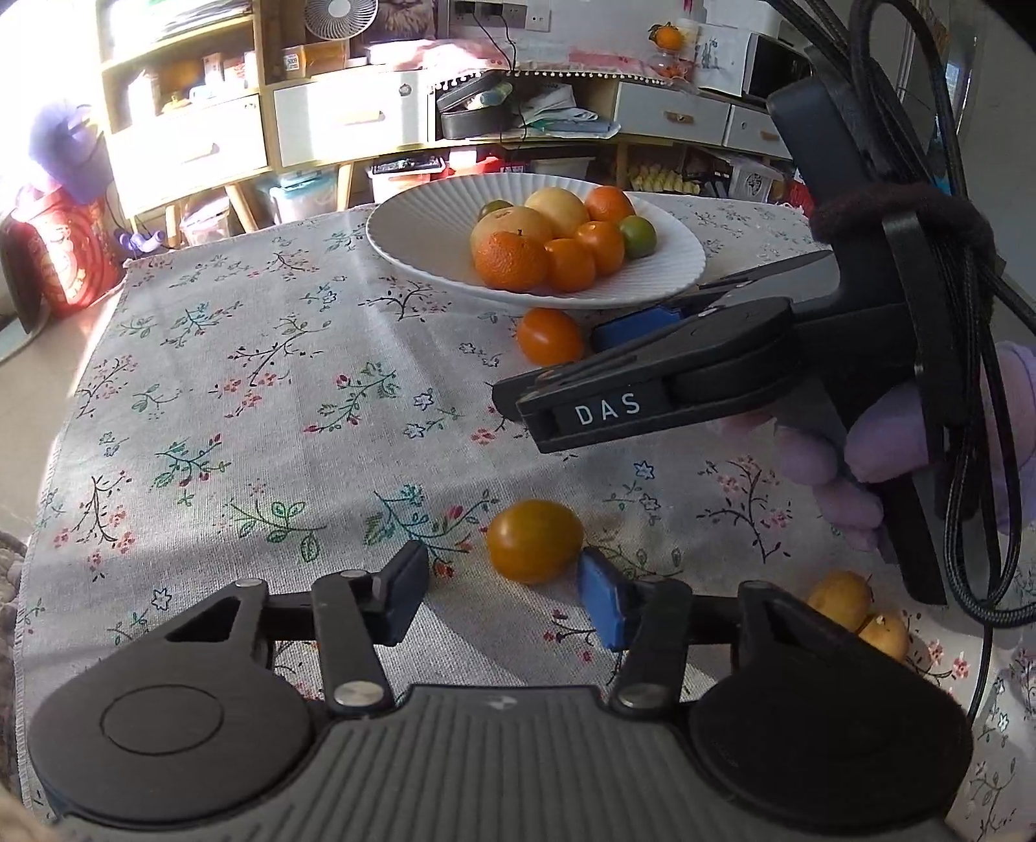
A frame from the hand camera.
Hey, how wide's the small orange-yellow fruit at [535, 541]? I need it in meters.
0.032 meters
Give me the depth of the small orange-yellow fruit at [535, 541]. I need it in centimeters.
15.0 centimeters
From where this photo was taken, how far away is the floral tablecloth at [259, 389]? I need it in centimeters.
21.5 centimeters
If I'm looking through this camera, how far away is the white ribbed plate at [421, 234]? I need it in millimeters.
289 millimeters
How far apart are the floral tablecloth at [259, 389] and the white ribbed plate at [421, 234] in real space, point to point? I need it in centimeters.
14.7 centimeters
